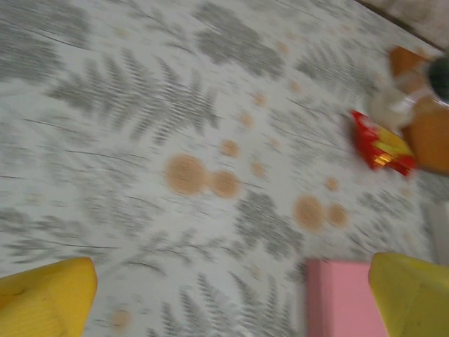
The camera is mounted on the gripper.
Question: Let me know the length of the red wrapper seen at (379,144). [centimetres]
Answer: 8.8 cm

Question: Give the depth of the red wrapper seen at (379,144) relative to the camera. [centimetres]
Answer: 34.2 cm

